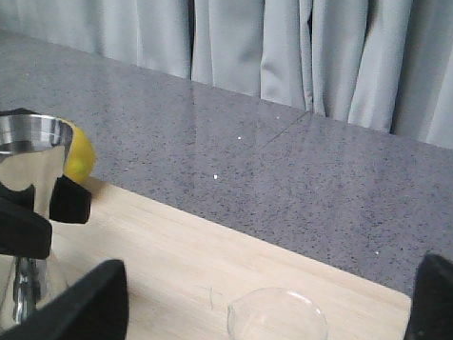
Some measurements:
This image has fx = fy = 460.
<question>When the jigger at pixel (33, 153) is dragged toward the photo's centre, which side of it trails, left or right?</question>
<answer>Left</answer>
<question>Compared with the spot now at the image centre, does the jigger at pixel (33, 153) slip out of the picture earlier or later when the camera turns left?</question>
<answer>Later</answer>
